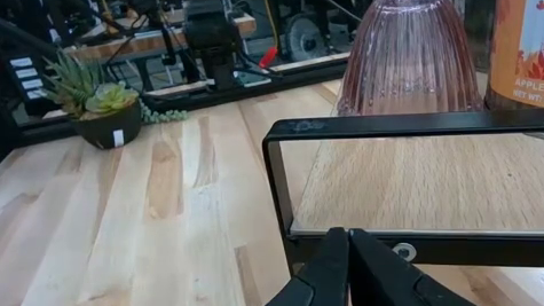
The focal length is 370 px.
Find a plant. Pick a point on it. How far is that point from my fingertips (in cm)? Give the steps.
Where the fingertips would meet: at (354, 249), depth ~ 10.9 cm
Plant: at (77, 81), depth ~ 54.5 cm
Forward = object depth - fingertip depth = 54.5 - 10.9 = 43.6 cm
Right of the fingertips ~ -36.8 cm
Down from the fingertips ~ -17.2 cm
Straight-line distance = sqrt(forward**2 + right**2 + down**2) = sqrt(43.6**2 + (-36.8)**2 + (-17.2)**2) = 59.6 cm
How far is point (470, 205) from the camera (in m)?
0.118
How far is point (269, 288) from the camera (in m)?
0.293
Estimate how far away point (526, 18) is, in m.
0.135
